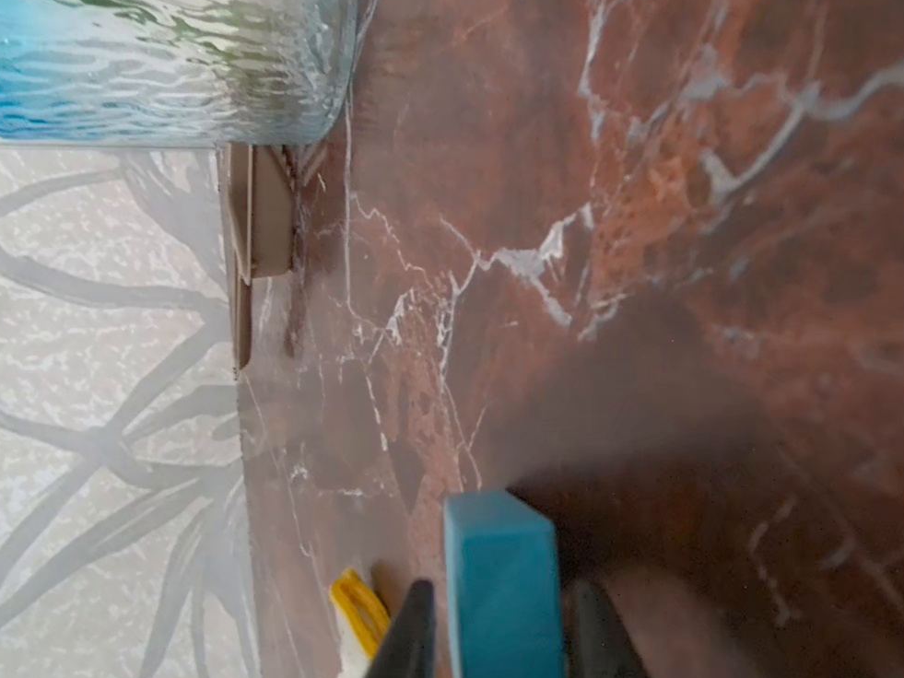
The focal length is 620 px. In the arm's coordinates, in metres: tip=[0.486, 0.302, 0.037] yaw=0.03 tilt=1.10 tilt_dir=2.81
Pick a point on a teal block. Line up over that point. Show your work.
Teal block: at (504, 642)
Going straight down, the gripper lands at: (504, 604)
Error right in the image ≈ 0.005 m
Error up in the image ≈ -0.001 m
Image right, in the arm's axes = (cos(yaw), sin(yaw)) = (cos(0.03), sin(0.03)) = (1.000, 0.030)
Image up, in the arm's axes = (-sin(yaw), cos(yaw)) = (-0.030, 1.000)
Move = error right * image right + error up * image up = 0.005 * (1.000, 0.030) + (-0.001) * (-0.030, 1.000) = (0.005, -0.001) m
New position = tip + move = (0.486, 0.302) + (0.005, -0.001) = (0.491, 0.301) m
Distance to move = sqrt(0.005^2 + (-0.001)^2) = 0.005 m
Lined up before the move (within 0.02 m)? 0.005 < 0.02, so yes
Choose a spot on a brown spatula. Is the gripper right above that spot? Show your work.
Brown spatula: at (258, 216)
Going straight down, the gripper lands at: (504, 604)
Error right in the image ≈ -0.257 m
Error up in the image ≈ 0.034 m
Image right, in the arm's axes = (cos(yaw), sin(yaw)) = (cos(0.03), sin(0.03)) = (1.000, 0.030)
Image up, in the arm's axes = (-sin(yaw), cos(yaw)) = (-0.030, 1.000)
Move = error right * image right + error up * image up = -0.257 * (1.000, 0.030) + 0.034 * (-0.030, 1.000) = (-0.258, 0.026) m
New position = tip + move = (0.486, 0.302) + (-0.258, 0.026) = (0.228, 0.328) m
Distance to move = sqrt((-0.258)^2 + 0.026^2) = 0.259 m
Lined up (within 0.02 m)? 0.259 >= 0.02, so no
